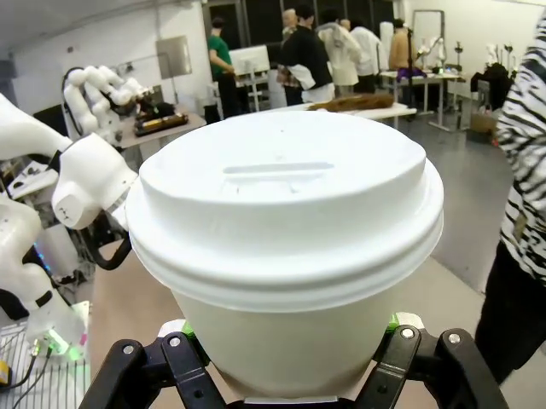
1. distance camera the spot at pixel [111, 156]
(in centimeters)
Estimated at 46.6 cm.
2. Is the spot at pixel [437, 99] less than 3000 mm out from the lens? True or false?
False.
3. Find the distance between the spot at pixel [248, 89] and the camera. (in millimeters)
Estimated at 4731 mm.
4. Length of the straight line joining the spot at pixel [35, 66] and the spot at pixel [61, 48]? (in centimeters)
Best guess: 62.3 cm.
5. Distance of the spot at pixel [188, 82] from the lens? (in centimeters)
It's roughly 541.9 cm from the lens.
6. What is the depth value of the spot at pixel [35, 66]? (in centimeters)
411.0 cm.
